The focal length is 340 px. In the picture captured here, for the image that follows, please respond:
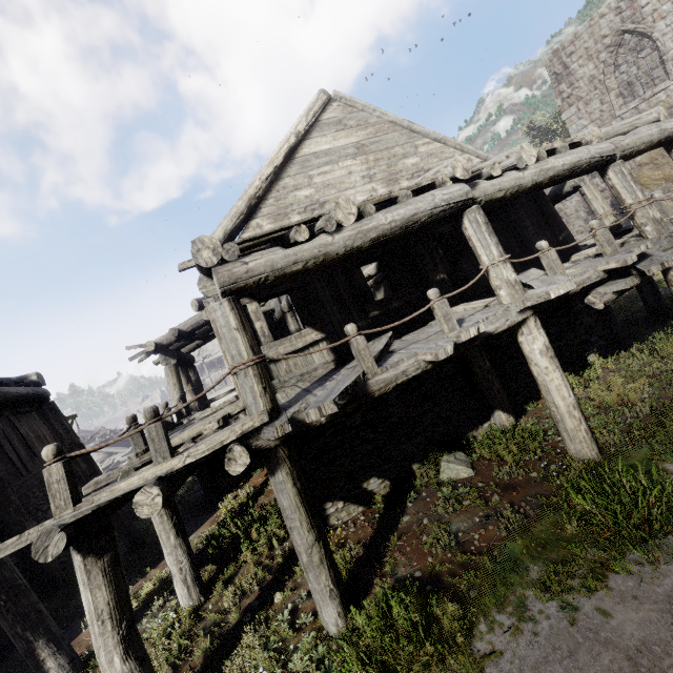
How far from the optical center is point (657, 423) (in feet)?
18.4

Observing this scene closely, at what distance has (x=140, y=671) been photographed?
3766 mm

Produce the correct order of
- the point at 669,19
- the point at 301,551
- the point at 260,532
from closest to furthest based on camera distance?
the point at 301,551
the point at 260,532
the point at 669,19

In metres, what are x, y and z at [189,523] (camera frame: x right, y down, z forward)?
(-4.16, 5.29, 9.54)

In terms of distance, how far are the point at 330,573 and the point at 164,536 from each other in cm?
333

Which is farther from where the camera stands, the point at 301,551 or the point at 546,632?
the point at 301,551

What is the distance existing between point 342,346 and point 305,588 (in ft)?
14.0

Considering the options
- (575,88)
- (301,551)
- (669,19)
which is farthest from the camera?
(575,88)

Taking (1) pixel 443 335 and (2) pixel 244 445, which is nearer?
(2) pixel 244 445

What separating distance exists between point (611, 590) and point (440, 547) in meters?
2.11

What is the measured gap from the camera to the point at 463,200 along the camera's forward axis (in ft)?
19.0

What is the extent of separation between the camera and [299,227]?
5.20 meters

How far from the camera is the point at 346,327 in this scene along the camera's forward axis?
4988 millimetres

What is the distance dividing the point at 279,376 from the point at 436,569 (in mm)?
4114

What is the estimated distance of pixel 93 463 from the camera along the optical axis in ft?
31.0

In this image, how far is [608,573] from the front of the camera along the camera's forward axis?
11.5 ft

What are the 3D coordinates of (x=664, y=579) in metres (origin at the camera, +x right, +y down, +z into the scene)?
(3.15, 2.34, 3.23)

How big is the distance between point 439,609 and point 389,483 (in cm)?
286

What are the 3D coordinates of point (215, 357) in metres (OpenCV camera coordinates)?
(-17.07, 2.88, 47.28)

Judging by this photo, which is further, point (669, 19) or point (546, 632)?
point (669, 19)

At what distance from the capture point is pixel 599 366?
877cm

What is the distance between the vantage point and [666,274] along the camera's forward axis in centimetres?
717

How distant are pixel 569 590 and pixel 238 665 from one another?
161 inches
